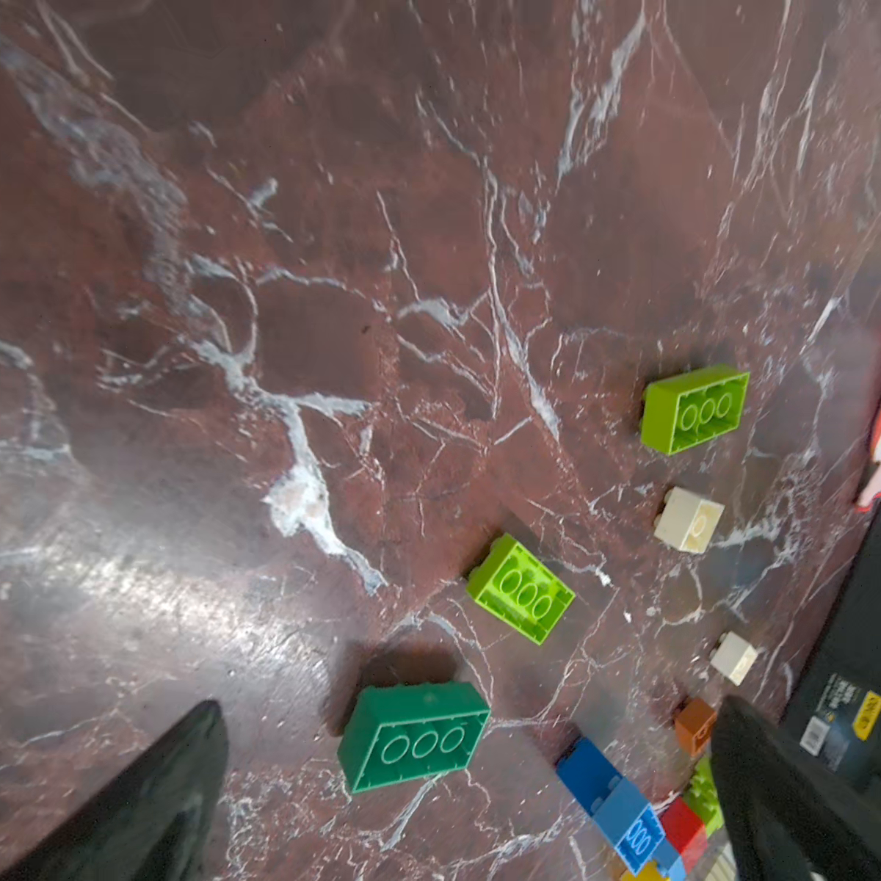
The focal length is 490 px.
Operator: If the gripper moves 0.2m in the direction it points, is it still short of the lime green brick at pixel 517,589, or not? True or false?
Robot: false
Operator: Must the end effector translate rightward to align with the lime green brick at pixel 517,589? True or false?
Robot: true
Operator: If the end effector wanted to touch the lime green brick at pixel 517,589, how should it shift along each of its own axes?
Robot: 0.023m to the right, 0.081m down, 0.121m forward
